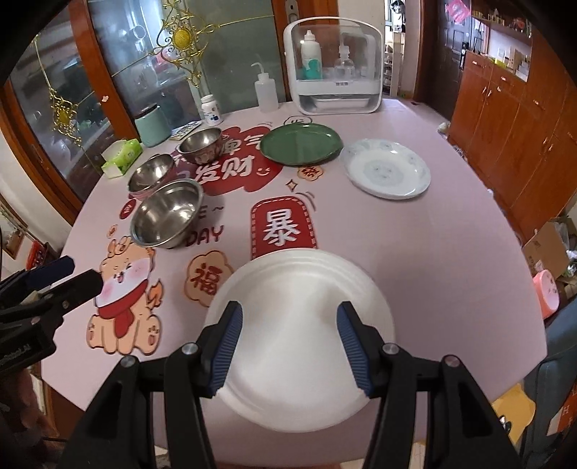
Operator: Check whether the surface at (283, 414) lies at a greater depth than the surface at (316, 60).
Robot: No.
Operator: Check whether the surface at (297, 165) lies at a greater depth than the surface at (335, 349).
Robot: Yes.
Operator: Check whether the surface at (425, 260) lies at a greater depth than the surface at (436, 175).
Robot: No.
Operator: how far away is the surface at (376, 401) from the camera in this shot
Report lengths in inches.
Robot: 7.7
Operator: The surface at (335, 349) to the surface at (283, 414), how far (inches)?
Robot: 3.9
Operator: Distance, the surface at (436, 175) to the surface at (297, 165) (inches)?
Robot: 11.8
